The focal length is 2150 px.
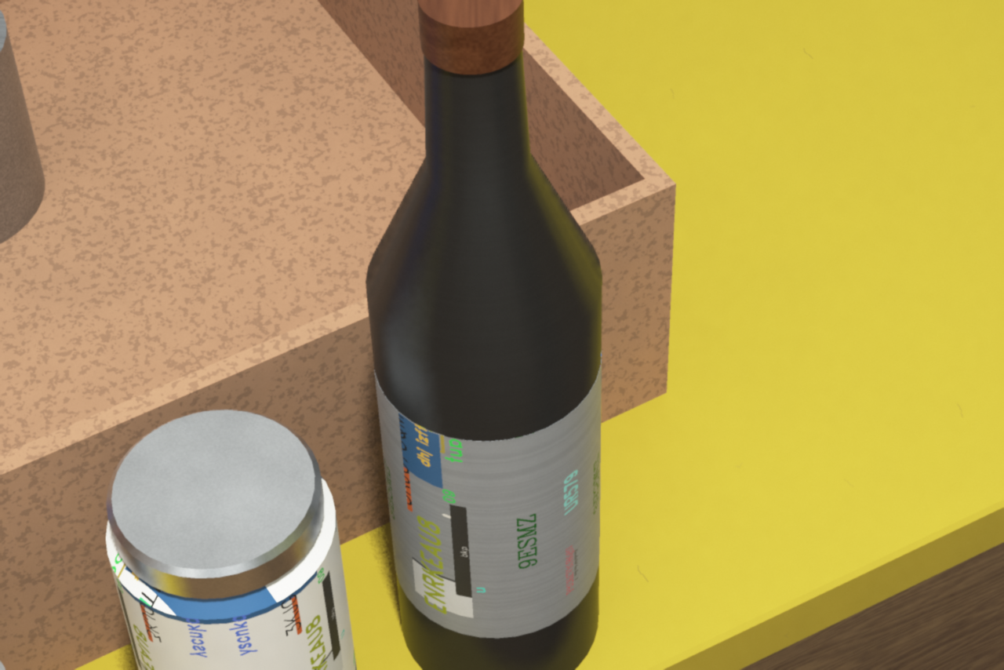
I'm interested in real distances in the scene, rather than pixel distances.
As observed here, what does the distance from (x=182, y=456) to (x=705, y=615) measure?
9.01 inches

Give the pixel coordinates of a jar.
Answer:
[227, 548]

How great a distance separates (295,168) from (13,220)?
0.130m

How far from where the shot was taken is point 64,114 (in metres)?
1.026

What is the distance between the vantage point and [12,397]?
35.60 inches

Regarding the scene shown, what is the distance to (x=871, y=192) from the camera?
97.9 centimetres

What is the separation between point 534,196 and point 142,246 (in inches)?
14.05

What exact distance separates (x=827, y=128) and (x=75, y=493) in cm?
42.6

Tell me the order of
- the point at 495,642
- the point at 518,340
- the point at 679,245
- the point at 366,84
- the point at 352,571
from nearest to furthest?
the point at 518,340 → the point at 495,642 → the point at 352,571 → the point at 679,245 → the point at 366,84

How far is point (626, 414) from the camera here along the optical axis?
893mm

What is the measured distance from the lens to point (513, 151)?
63.4cm

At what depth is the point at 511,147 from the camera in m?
0.632

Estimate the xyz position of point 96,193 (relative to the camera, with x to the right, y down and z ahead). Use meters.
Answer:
(-0.186, -0.065, 0.988)

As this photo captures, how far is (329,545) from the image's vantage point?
27.61 inches

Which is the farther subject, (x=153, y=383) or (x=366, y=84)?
(x=366, y=84)

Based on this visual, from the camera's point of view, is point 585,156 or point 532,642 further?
point 585,156

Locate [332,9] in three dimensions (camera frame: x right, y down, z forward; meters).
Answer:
(-0.084, -0.161, 1.063)

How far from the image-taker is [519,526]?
0.724 meters
